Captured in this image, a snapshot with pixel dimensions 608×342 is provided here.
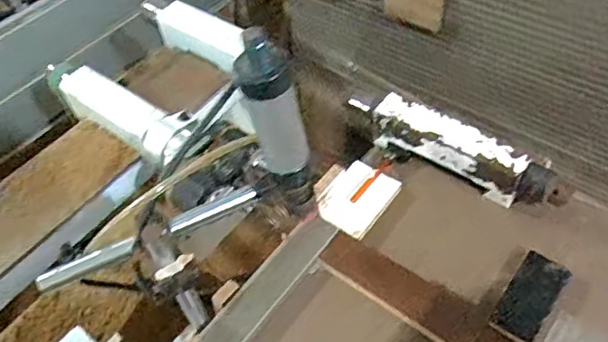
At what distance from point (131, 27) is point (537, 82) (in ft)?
3.040

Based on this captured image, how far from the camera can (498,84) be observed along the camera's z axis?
110.3 cm

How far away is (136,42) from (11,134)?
0.367 m

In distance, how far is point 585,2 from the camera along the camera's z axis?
2.975 ft

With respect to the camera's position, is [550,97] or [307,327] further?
[550,97]

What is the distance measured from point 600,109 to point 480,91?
225 millimetres

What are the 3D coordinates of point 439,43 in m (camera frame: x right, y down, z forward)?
(0.276, -0.259, 1.116)

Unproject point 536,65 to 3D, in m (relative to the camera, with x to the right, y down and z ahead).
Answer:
(0.440, -0.199, 1.032)

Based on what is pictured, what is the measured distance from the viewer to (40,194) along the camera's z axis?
78.1 centimetres

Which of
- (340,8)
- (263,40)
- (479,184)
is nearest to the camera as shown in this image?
(263,40)

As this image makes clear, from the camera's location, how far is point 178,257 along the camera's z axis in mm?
501

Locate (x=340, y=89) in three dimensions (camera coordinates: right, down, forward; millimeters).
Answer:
(92, -207, 1379)

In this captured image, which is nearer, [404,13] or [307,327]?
[307,327]

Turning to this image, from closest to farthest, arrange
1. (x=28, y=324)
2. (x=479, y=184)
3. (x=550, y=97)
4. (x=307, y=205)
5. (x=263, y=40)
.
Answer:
(x=263, y=40), (x=307, y=205), (x=479, y=184), (x=28, y=324), (x=550, y=97)

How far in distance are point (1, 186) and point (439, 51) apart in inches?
32.97

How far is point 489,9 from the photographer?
1022 millimetres

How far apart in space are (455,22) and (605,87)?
295mm

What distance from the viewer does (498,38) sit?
3.431 feet

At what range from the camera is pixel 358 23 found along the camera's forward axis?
3.987 feet

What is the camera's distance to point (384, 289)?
0.618 metres

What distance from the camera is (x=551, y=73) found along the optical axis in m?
1.022

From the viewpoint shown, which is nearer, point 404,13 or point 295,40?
point 404,13

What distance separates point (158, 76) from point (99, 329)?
43.0cm
